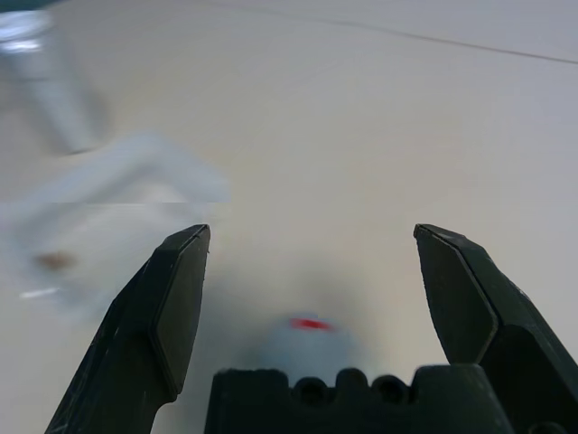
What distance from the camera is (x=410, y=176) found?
302 millimetres

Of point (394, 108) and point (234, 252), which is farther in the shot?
point (394, 108)

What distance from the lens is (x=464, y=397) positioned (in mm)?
57

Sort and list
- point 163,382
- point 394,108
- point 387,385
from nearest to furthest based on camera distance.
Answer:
point 387,385 < point 163,382 < point 394,108

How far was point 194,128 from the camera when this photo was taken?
0.385 m

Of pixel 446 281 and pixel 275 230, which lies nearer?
pixel 446 281

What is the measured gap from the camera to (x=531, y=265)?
234 mm

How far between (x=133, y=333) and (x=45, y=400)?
0.194m

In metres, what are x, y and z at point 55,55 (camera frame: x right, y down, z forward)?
(-0.199, -0.140, 0.310)

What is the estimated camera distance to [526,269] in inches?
9.14

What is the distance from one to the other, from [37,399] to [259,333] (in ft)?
0.451

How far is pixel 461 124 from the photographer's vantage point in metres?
0.340

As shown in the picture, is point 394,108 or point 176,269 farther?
point 394,108

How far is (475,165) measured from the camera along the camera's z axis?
301mm

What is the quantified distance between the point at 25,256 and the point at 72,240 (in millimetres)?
37

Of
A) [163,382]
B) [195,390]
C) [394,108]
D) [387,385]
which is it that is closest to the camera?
[387,385]

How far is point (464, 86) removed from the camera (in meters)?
0.381

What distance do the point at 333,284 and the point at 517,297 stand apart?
0.165 m

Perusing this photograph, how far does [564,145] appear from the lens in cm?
30.4

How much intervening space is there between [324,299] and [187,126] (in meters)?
0.255

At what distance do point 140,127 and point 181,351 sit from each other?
35.9cm

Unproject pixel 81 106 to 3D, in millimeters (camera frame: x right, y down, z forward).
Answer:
(-197, -107, 348)

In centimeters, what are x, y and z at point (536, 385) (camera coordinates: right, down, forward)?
(5.1, 3.4, 7.0)
